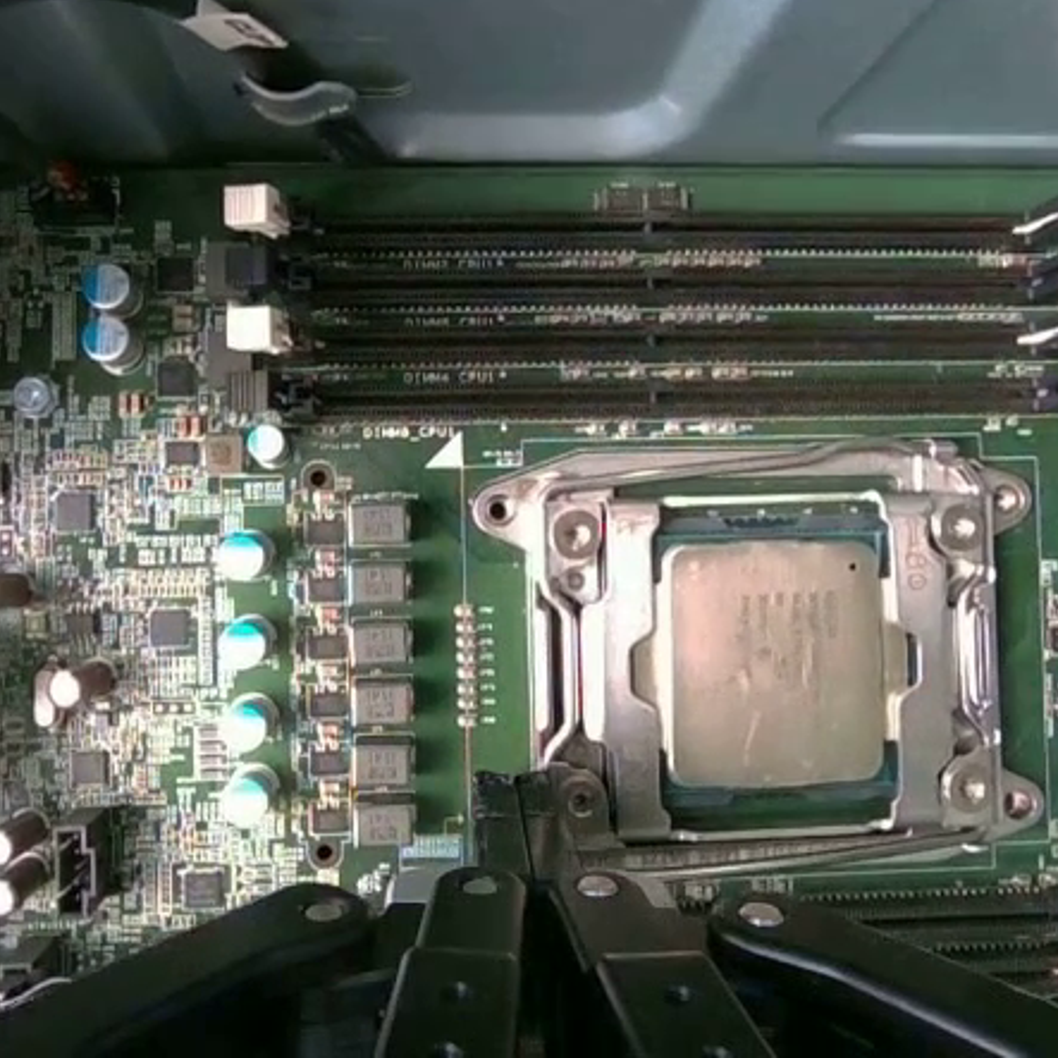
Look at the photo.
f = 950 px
**Question:** Exceeds 30 mm in width: the cpu? Yes or no?
**Answer:** Yes.

**Question:** depth of the cpu
Answer in millimeters.
**Answer:** 166 mm.

**Question:** Any idea how far the green motherboard at (139, 626) is from the cpu at (774, 667) (millimeters)?
**Answer:** 113 mm.

